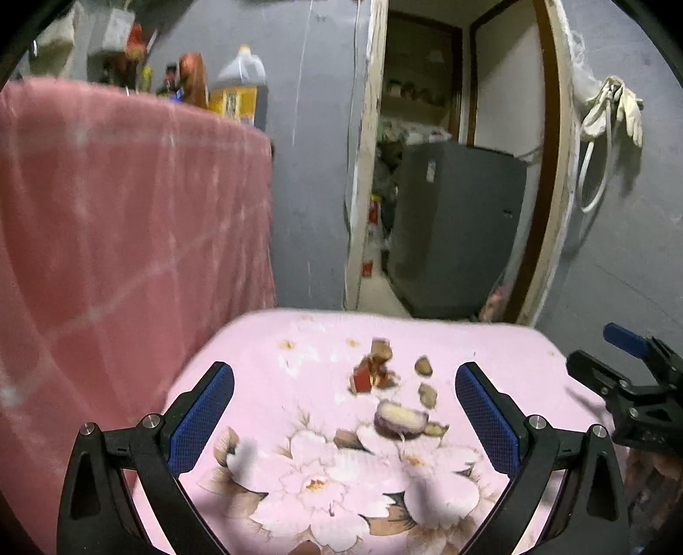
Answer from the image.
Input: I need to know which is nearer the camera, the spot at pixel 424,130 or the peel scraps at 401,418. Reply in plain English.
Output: That would be the peel scraps at 401,418.
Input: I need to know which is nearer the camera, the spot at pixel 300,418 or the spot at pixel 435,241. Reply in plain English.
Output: That would be the spot at pixel 300,418.
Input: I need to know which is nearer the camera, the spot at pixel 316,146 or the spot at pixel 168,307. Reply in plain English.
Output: That would be the spot at pixel 168,307.
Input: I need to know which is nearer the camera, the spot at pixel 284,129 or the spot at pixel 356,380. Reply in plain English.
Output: That would be the spot at pixel 356,380.
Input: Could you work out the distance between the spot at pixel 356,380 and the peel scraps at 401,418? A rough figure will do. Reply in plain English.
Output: Somewhere around 2 inches.
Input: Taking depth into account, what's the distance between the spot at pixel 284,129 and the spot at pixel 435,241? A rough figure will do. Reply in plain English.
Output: approx 31 inches
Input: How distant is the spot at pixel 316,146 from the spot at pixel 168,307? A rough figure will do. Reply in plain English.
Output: Somewhere around 21 inches.
